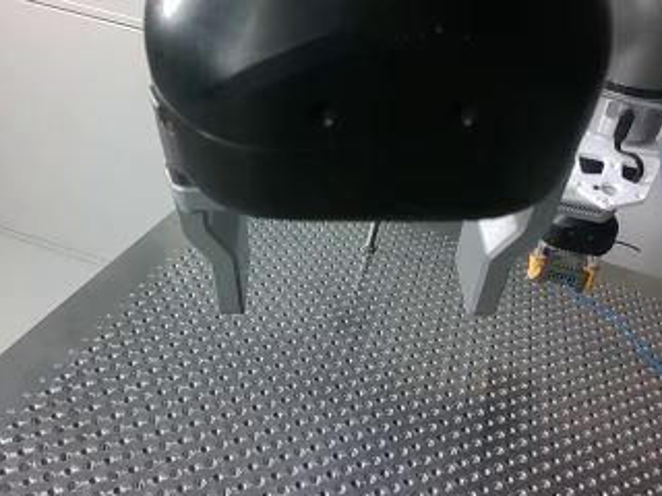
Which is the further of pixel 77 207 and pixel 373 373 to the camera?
pixel 77 207

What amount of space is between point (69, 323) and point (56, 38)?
1174 millimetres

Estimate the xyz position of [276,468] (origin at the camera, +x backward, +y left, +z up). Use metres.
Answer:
(-0.489, 0.043, -0.174)

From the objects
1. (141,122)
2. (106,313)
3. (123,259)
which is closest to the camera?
(106,313)

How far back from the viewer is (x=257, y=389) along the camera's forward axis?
1.832ft

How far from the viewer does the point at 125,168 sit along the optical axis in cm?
164.9

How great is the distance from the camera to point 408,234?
2.848ft

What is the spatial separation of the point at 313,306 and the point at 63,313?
0.832ft

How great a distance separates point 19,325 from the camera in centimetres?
157.1

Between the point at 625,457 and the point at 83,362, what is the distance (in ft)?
1.624

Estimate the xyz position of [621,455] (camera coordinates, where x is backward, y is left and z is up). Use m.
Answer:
(-0.577, -0.264, -0.189)

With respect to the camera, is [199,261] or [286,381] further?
[199,261]

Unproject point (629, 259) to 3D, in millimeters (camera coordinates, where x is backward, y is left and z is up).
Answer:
(-1350, -629, -25)

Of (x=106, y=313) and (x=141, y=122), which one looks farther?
(x=141, y=122)

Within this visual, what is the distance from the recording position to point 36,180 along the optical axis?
1.744 meters

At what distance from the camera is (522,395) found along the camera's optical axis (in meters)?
0.623

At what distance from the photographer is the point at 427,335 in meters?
0.677

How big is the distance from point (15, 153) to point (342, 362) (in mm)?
1461

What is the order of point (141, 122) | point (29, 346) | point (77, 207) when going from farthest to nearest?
point (77, 207)
point (141, 122)
point (29, 346)

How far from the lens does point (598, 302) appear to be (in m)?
0.805

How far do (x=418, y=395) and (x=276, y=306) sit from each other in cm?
17.8

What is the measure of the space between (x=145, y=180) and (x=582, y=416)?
1313 mm

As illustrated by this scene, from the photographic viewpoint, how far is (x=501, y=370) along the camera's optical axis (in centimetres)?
64.9
